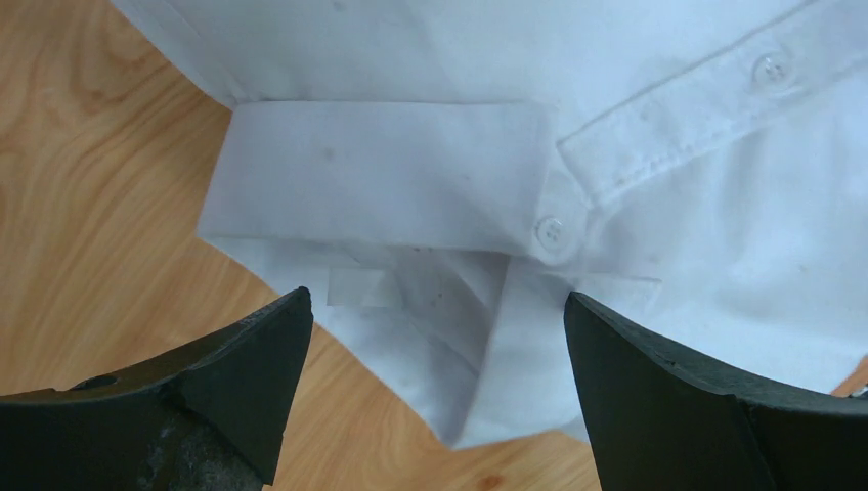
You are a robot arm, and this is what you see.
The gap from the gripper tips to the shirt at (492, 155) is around 5.1 cm.
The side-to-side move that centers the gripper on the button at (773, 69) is 10.4 cm right.
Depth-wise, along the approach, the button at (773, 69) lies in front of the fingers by 4.9 cm.
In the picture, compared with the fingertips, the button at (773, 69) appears higher.
